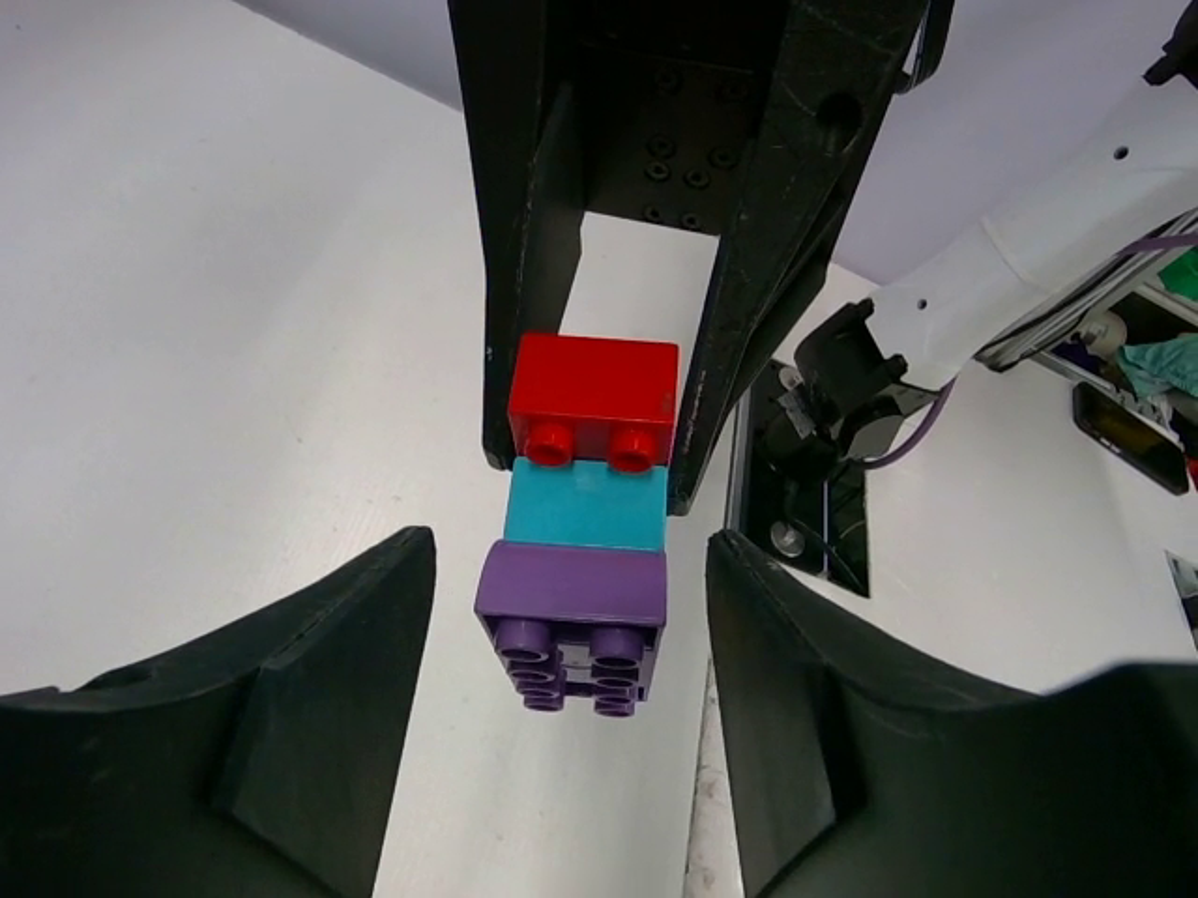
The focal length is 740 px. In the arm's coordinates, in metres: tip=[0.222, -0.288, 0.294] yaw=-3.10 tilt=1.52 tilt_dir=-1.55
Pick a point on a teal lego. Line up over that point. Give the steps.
Teal lego: pixel (584, 504)
Where the gripper would land: (564, 543)
Offset right in the picture ≈ -0.001 m
Offset up in the picture ≈ 0.001 m
Picture right, in the arm's axes = (cos(yaw), sin(yaw)) = (cos(-3.10), sin(-3.10)) = (-0.999, -0.042)
Picture up, in the arm's axes = (-sin(yaw), cos(yaw)) = (0.042, -0.999)
Move = offset right * picture right + offset up * picture up = -0.001 * (-0.999, -0.042) + 0.001 * (0.042, -0.999) = (0.001, -0.001) m
Goal = tip + move = (0.222, -0.288) + (0.001, -0.001) = (0.223, -0.289) m
Distance to move = sqrt(0.001^2 + (-0.001)^2) = 0.001 m
Lined up before the move (within 0.02 m)? 0.001 < 0.02, so yes
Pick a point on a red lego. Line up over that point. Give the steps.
Red lego: pixel (592, 397)
Where the gripper would land: (564, 543)
Offset right in the picture ≈ -0.004 m
Offset up in the picture ≈ 0.016 m
Picture right, in the arm's axes = (cos(yaw), sin(yaw)) = (cos(-3.10), sin(-3.10)) = (-0.999, -0.042)
Picture up, in the arm's axes = (-sin(yaw), cos(yaw)) = (0.042, -0.999)
Move = offset right * picture right + offset up * picture up = -0.004 * (-0.999, -0.042) + 0.016 * (0.042, -0.999) = (0.005, -0.016) m
Goal = tip + move = (0.222, -0.288) + (0.005, -0.016) = (0.227, -0.304) m
Distance to move = sqrt(0.005^2 + (-0.016)^2) = 0.017 m
Lined up before the move (within 0.02 m)? 0.017 < 0.02, so yes
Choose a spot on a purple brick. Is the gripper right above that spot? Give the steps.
Purple brick: pixel (571, 616)
Where the gripper would land: (564, 543)
Offset right in the picture ≈ -0.005 m
Offset up in the picture ≈ -0.025 m
Picture right, in the arm's axes = (cos(yaw), sin(yaw)) = (cos(-3.10), sin(-3.10)) = (-0.999, -0.042)
Picture up, in the arm's axes = (-sin(yaw), cos(yaw)) = (0.042, -0.999)
Move = offset right * picture right + offset up * picture up = -0.005 * (-0.999, -0.042) + (-0.025) * (0.042, -0.999) = (0.004, 0.025) m
Goal = tip + move = (0.222, -0.288) + (0.004, 0.025) = (0.226, -0.263) m
Distance to move = sqrt(0.004^2 + 0.025^2) = 0.025 m
Lined up (within 0.02 m)? 0.025 >= 0.02, so no
